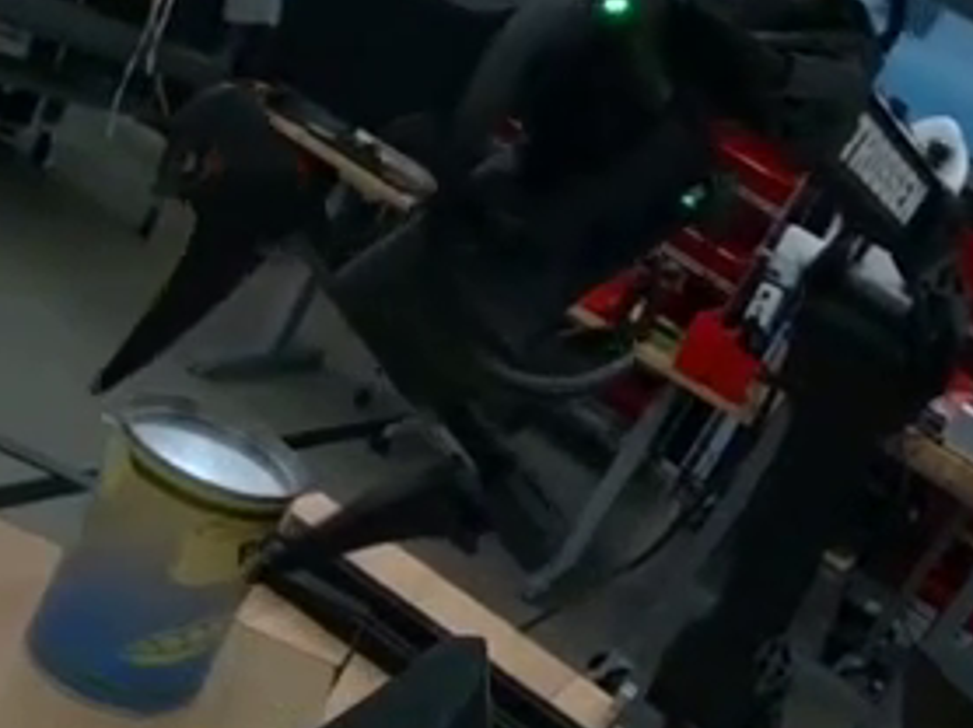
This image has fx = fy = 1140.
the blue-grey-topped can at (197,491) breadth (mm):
60
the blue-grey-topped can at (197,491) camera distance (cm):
38.6
